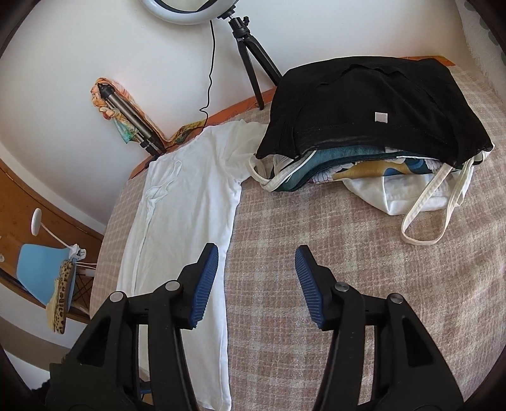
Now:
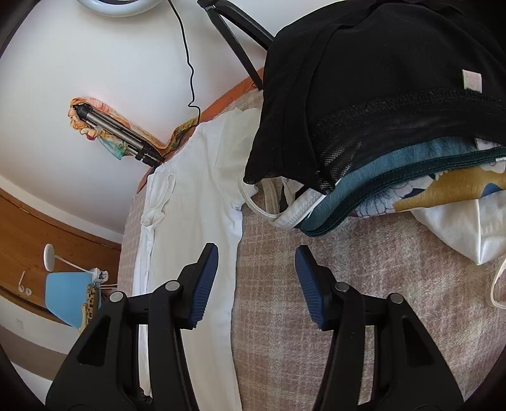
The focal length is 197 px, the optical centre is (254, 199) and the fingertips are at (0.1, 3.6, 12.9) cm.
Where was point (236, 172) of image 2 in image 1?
[242, 160]
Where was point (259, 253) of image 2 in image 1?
[252, 211]
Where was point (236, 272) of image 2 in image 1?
[233, 225]
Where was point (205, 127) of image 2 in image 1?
[214, 129]
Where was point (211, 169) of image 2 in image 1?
[218, 159]
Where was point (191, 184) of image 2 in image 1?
[197, 169]
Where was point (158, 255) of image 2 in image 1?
[158, 223]
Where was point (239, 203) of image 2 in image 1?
[241, 180]
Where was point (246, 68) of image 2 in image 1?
[255, 91]
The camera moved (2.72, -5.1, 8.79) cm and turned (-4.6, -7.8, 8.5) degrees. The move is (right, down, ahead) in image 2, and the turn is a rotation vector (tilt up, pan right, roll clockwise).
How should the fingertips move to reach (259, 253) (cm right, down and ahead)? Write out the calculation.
In image 1: (252, 211)
Lens distortion: small
Without the rotation = (252, 211) rotated by (4.6, 7.8, -8.5) degrees = (279, 193)
Shift in y = 193 - 253 = -60 px
Pixels from centre = 193 - 199 = -6 px
Depth = (focal length * move down - pixels from centre * move ahead) / shift = (197 * (-5.1) - (-6) * 8.79) / (-60) = (-1004.7 - (-52.74)) / (-60) = -951.96 / (-60) = 15.9 cm
Right of the camera ≈ 0.5 cm
Down from the camera ≈ 4.5 cm
From the fingertips = (right, down, depth) - fingertips = (0.5, 4.5, 15.9) - (0.1, 3.6, 12.9) = (0.4, 0.9, 3.0) cm
Between the fingers? no
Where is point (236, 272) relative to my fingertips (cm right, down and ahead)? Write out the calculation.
In image 1: (233, 225)
Lens distortion: too large to triangulate
Depth by eye ≈ 16.3 cm
Right of the camera ≈ -1.5 cm
Down from the camera ≈ 6.4 cm
From the fingertips = (right, down, depth) - fingertips = (-1.5, 6.4, 16.3) - (0.1, 3.6, 12.9) = (-1.6, 2.8, 3.4) cm
Between the fingers? no
